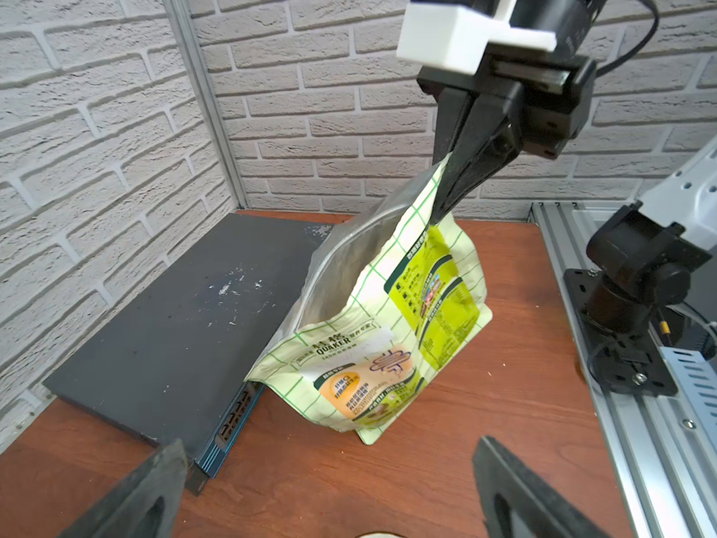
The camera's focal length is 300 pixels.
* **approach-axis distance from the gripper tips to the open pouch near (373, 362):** 11.4 cm
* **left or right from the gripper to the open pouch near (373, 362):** right
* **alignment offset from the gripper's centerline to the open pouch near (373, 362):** 3.2 cm right / 6.9 cm down
